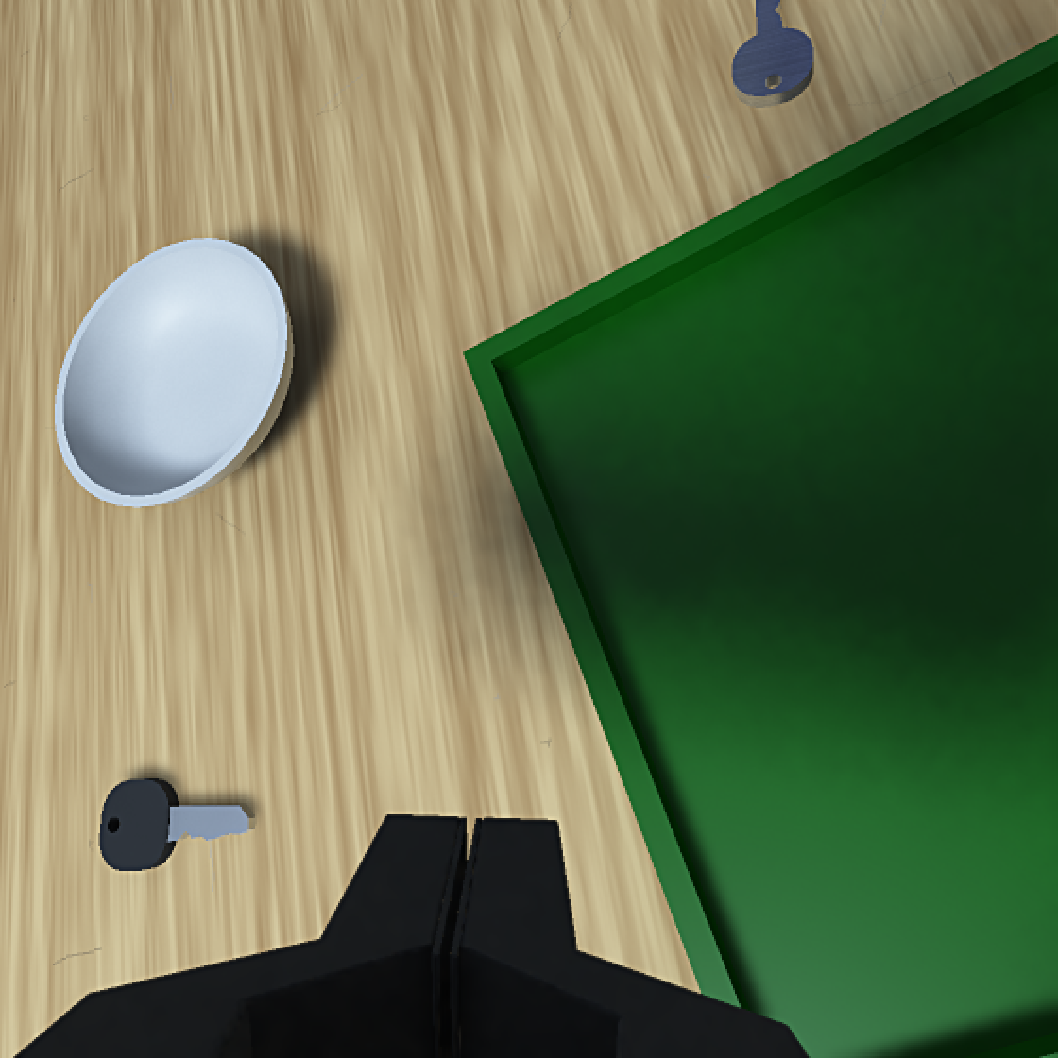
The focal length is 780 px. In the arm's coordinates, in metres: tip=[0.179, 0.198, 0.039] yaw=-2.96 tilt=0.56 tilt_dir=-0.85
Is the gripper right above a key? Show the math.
Key: pixel (159, 822)
Where the gripper would land: (609, 827)
Gap right in the image ≈ -0.117 m
Gap up in the image ≈ -0.006 m
Image right, in the arm's axes = (cos(yaw), sin(yaw)) = (cos(-2.96), sin(-2.96)) = (-0.984, -0.181)
Image up, in the arm's axes = (-sin(yaw), cos(yaw)) = (0.181, -0.984)
Move = gap right × image right + gap up × image up = -0.117 × (-0.984, -0.181) + (-0.006) × (0.181, -0.984) = (0.114, 0.027) m
Target = tip + move = (0.179, 0.198) + (0.114, 0.027) = (0.293, 0.225) m
Distance to move = √(0.114² + 0.027²) = 0.117 m
Lined up (within 0.02 m)? 0.117 ≥ 0.02, so no
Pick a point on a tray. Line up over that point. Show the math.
Tray: pixel (830, 571)
Where the gripper would land: (609, 827)
Gap right in the image ≈ 0.048 m
Gap up in the image ≈ 0.052 m
Image right, in the arm's axes = (cos(yaw), sin(yaw)) = (cos(-2.96), sin(-2.96)) = (-0.984, -0.181)
Image up, in the arm's axes = (-sin(yaw), cos(yaw)) = (0.181, -0.984)
Move = gap right × image right + gap up × image up = 0.048 × (-0.984, -0.181) + 0.052 × (0.181, -0.984) = (-0.038, -0.060) m
Target = tip + move = (0.179, 0.198) + (-0.038, -0.060) = (0.141, 0.138) m
Distance to move = √((-0.038)² + (-0.060)²) = 0.071 m
Lined up to begin with (within 0.02 m)? 0.071 ≥ 0.02, so no
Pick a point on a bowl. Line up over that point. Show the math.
Bowl: pixel (174, 375)
Where the gripper would land: (609, 827)
Gap right in the image ≈ -0.134 m
Gap up in the image ≈ 0.120 m
Image right, in the arm's axes = (cos(yaw), sin(yaw)) = (cos(-2.96), sin(-2.96)) = (-0.984, -0.181)
Image up, in the arm's axes = (-sin(yaw), cos(yaw)) = (0.181, -0.984)
Move = gap right × image right + gap up × image up = -0.134 × (-0.984, -0.181) + 0.120 × (0.181, -0.984) = (0.154, -0.094) m
Target = tip + move = (0.179, 0.198) + (0.154, -0.094) = (0.333, 0.104) m
Distance to move = √(0.154² + (-0.094)²) = 0.180 m
Lined up to begin with (within 0.02 m)? 0.180 ≥ 0.02, so no
